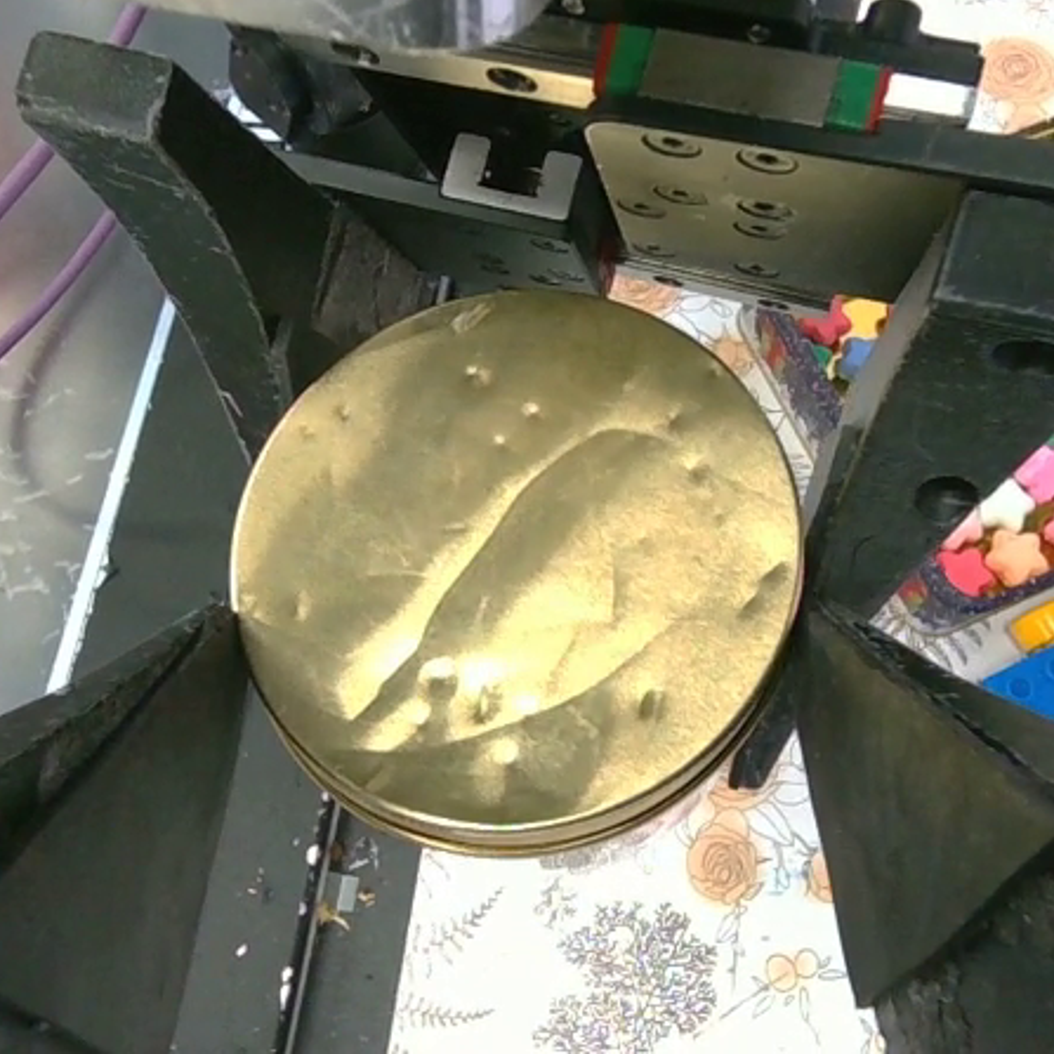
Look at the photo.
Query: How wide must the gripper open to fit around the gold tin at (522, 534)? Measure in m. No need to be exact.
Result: 0.08
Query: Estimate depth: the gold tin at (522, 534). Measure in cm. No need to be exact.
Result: 14
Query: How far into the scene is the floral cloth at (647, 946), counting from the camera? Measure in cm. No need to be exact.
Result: 38
